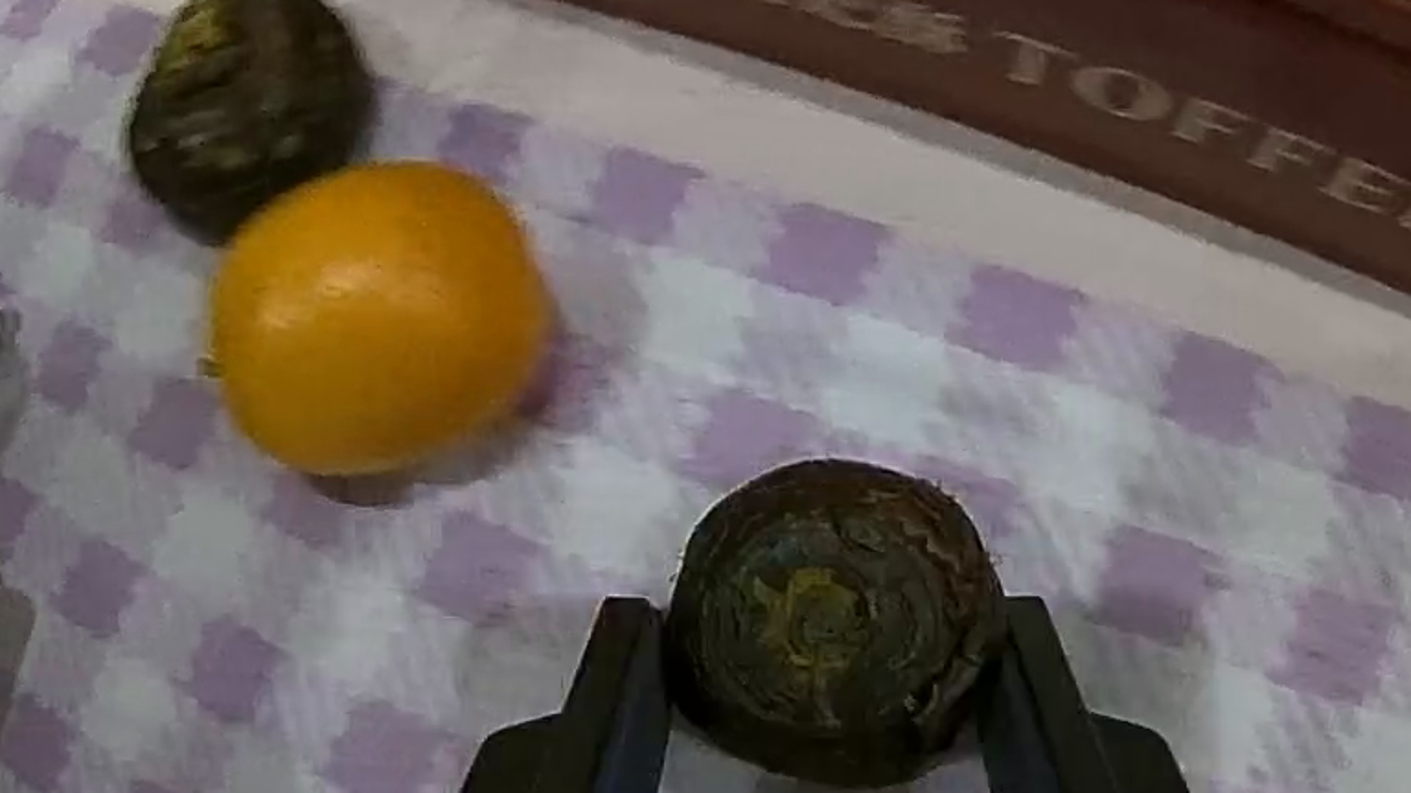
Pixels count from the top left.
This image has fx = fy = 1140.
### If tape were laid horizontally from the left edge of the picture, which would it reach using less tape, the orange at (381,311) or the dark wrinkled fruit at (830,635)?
the orange

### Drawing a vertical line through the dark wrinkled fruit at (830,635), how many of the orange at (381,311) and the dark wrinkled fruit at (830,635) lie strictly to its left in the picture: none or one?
one

